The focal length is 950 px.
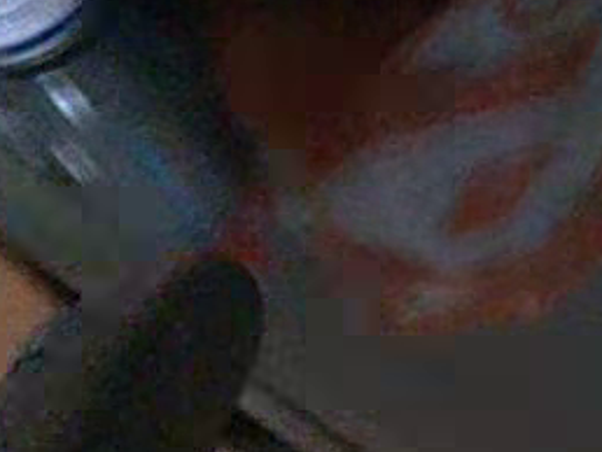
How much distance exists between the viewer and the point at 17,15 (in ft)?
1.264

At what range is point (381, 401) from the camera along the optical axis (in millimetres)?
249

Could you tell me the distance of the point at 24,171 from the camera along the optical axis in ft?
1.183

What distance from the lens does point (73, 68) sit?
378 mm

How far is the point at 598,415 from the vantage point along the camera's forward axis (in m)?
0.220

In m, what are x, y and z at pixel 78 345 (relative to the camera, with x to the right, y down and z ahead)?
(-0.017, 0.009, 0.077)

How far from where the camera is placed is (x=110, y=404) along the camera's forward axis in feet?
0.234

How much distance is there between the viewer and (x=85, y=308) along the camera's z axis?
0.083m

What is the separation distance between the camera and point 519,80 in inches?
11.42

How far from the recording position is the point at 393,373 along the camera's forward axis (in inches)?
9.91

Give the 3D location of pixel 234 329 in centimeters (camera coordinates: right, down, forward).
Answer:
(-0.6, 1.0, 9.5)
